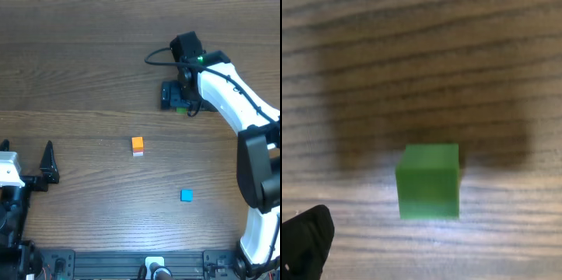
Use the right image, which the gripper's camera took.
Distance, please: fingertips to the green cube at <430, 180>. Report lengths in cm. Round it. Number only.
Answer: 2
